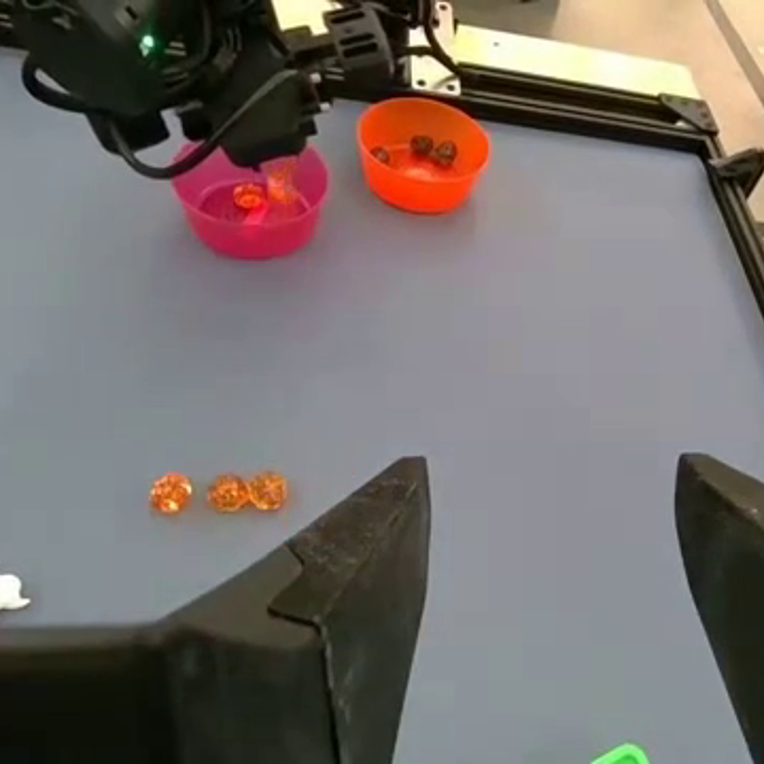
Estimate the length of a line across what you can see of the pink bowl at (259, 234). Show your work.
Actual size: about 10.9 cm
Edge pixels: (184, 207), (324, 201)
Size in pixels = sqrt((324 - 184)^2 + (207 - 201)^2) = 140 px
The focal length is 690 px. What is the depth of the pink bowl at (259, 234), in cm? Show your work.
Distance = focal length * actual size / size in pixels = 690 * 10.9 / 140 = 53.7 cm
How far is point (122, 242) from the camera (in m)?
0.518
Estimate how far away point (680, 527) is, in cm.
10.3
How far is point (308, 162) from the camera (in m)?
0.568
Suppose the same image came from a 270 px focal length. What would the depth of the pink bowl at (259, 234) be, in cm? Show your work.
Distance = focal length * actual size / size in pixels = 270 * 10.9 / 140 = 21.0 cm
